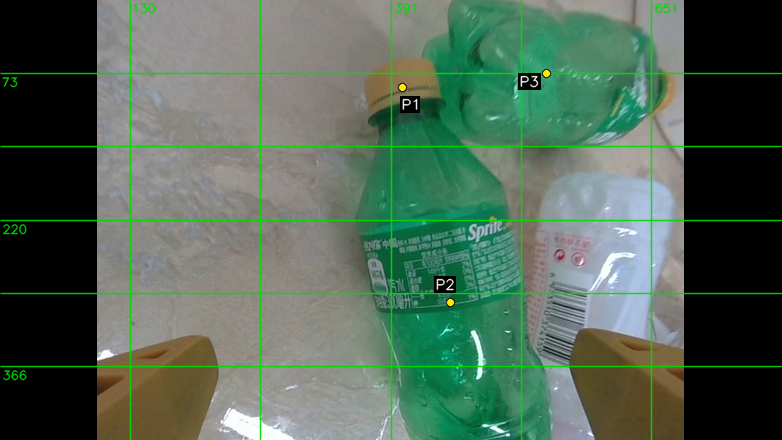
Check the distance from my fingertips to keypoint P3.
12.1 cm
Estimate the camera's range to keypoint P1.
13.4 cm
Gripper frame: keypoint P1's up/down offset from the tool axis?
up: 5.7 cm
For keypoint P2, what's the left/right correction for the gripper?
right: 2.1 cm
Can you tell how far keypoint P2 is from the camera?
12.5 cm
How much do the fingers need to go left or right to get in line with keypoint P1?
right: 0.5 cm
